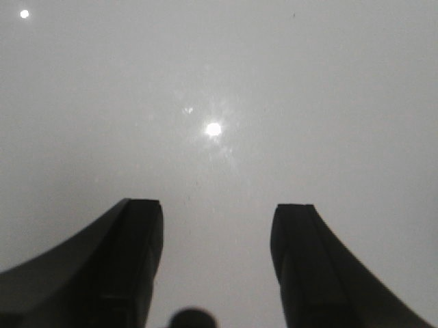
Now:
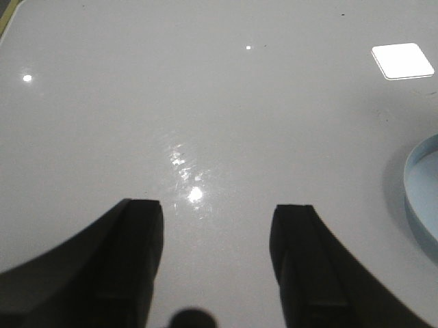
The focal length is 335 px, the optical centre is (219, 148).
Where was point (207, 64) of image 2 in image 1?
[217, 44]
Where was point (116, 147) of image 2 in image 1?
[114, 176]
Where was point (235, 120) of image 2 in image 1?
[258, 130]
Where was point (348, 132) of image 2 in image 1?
[409, 144]
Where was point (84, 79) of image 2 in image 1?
[65, 77]
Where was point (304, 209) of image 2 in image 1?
on the gripper
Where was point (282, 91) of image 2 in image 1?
[318, 82]
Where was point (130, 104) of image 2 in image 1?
[125, 112]
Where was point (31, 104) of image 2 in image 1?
[6, 117]
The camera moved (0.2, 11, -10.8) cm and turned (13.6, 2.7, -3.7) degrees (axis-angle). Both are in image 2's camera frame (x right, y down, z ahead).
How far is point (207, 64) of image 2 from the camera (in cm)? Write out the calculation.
Same point in image 1: (217, 44)
Lens distortion: small
With the camera's turn undone = (217, 44) rotated by (-13.6, -2.7, 3.7) degrees = (205, 126)
Parallax in y = 126 - 64 = 62 px
Pixels from centre = 126 - 148 = -22 px
Depth = (focal length * move down - pixels from centre * move ahead) / parallax = (335 * 11 - (-22) * (-10.8)) / 62 = (3685 - 237.6) / 62 = 3447.4 / 62 = 55.6 cm
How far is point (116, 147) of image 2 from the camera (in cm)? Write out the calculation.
Same point in image 1: (114, 176)
Lens distortion: small
With the camera's turn undone = (114, 176) rotated by (-13.6, -2.7, 3.7) degrees = (86, 252)
Parallax in y = 252 - 147 = 105 px
Pixels from centre = 252 - 148 = 104 px
Depth = (focal length * move down - pixels from centre * move ahead) / parallax = (335 * 11 - 104 * (-10.8)) / 105 = (3685 - (-1123.2)) / 105 = 4808.2 / 105 = 45.8 cm
